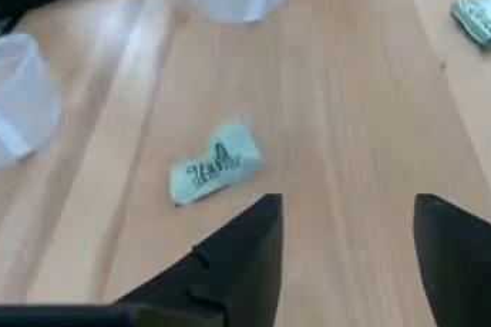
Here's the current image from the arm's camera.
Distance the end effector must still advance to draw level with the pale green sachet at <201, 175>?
Approximately 12.9 centimetres.
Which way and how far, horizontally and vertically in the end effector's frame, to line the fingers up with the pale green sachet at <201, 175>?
Left: 6.6 centimetres, down: 5.3 centimetres.
